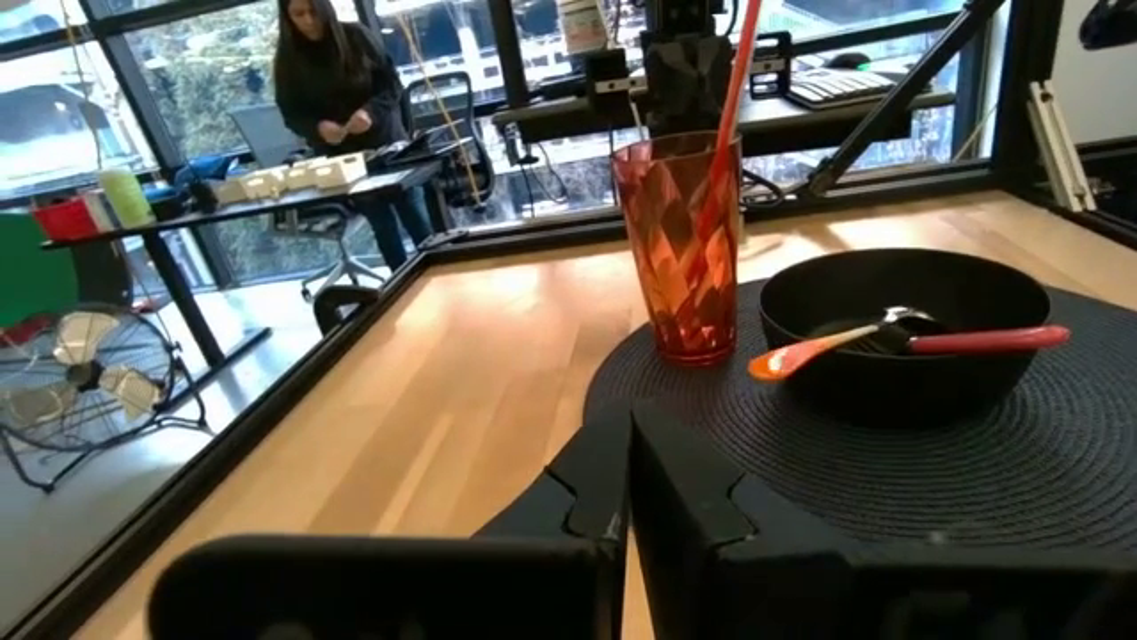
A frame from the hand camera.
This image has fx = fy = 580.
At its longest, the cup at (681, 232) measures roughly 7.2 inches.
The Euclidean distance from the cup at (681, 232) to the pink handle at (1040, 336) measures 8.4 inches.
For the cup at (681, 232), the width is 3.0 inches.
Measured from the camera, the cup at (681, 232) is 16.0 inches away.
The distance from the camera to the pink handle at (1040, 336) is 10.1 inches.
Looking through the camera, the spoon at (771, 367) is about 12.0 inches away.
